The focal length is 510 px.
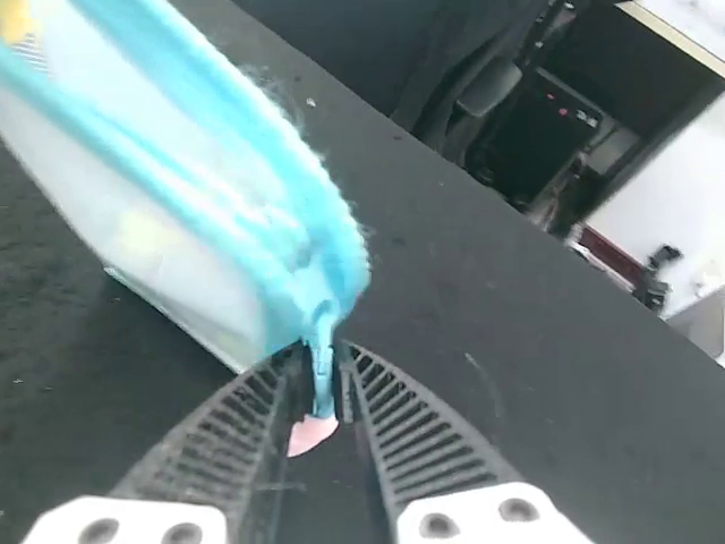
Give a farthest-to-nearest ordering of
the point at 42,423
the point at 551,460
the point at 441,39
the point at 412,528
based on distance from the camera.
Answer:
the point at 441,39, the point at 551,460, the point at 42,423, the point at 412,528

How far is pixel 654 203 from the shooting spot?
54.24 inches

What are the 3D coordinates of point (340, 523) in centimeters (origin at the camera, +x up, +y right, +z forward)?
(-12.2, -0.8, 24.5)

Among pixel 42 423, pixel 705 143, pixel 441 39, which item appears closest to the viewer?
pixel 42 423

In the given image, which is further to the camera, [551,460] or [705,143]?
[705,143]

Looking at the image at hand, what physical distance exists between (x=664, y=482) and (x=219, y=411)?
12.73 inches

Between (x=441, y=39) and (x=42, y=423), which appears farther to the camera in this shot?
(x=441, y=39)

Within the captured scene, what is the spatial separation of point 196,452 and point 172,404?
0.174 m

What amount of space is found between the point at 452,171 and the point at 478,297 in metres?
0.123

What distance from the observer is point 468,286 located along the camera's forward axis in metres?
0.358

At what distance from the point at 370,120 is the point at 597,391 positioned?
26.8cm

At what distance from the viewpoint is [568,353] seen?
0.352 meters

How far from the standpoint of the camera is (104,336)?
256mm

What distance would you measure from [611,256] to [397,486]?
1.571 m

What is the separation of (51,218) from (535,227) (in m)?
0.342

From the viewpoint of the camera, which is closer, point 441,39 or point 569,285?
point 569,285

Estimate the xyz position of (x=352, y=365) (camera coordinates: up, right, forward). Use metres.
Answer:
(-0.023, -0.001, 0.122)

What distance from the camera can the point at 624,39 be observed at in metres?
1.126

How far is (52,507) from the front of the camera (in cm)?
21.1

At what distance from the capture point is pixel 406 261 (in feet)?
1.157

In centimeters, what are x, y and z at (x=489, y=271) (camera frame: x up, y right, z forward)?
(-0.3, 9.7, 37.3)

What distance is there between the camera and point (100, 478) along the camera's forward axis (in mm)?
222

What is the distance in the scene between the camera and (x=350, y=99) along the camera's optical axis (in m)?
0.439
